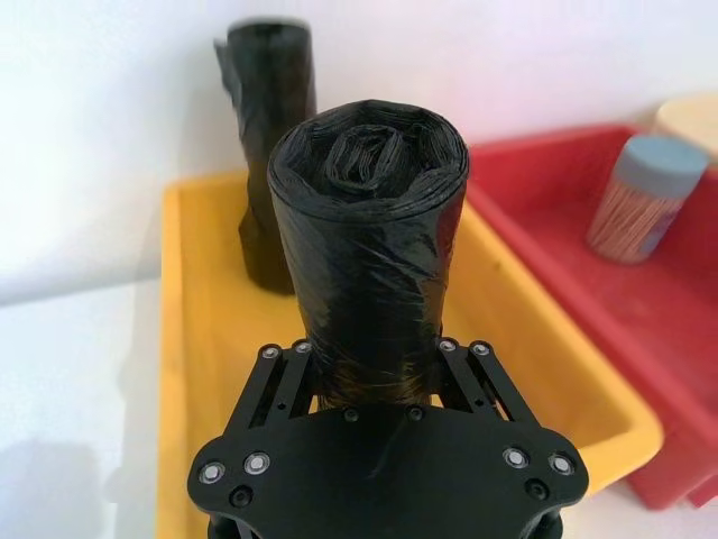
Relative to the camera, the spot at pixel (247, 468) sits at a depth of 10 cm.
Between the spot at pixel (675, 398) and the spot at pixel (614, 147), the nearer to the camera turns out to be the spot at pixel (675, 398).
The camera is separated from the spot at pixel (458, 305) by 29 cm.
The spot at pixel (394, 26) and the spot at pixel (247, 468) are 26 cm apart.
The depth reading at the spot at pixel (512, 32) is 29 cm.
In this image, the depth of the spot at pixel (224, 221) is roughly 30 cm.
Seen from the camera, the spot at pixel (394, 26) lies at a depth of 26 cm.
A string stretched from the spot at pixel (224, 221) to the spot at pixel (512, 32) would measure 23 cm.
